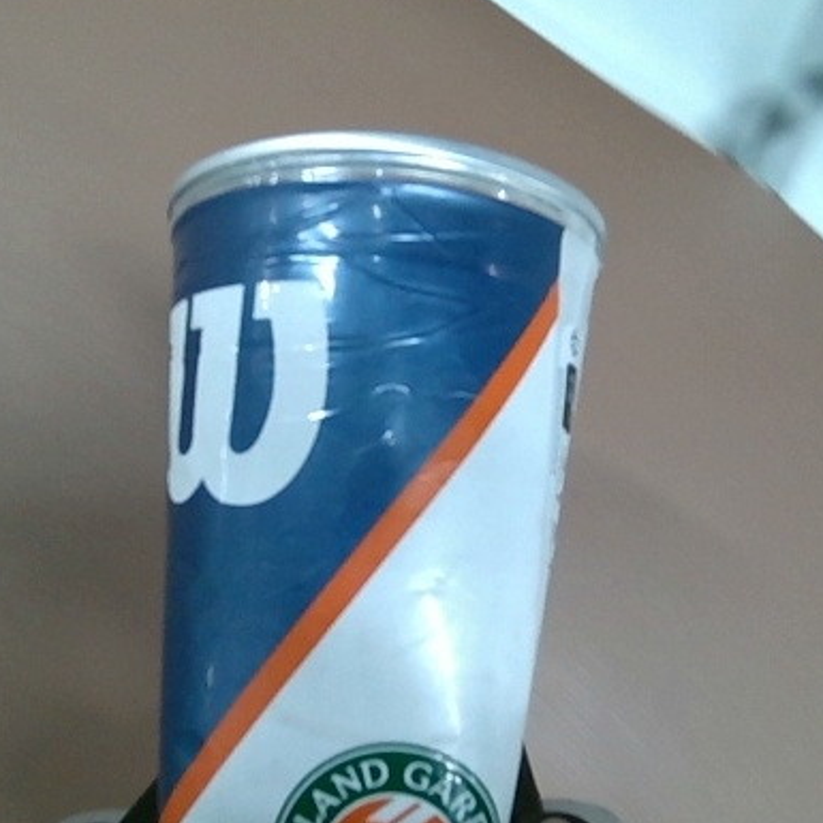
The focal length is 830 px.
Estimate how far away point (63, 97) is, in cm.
23.7
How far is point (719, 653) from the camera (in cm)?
24.2
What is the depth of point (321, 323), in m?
0.104
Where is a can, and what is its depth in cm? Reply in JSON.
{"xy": [383, 302], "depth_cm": 10.3}
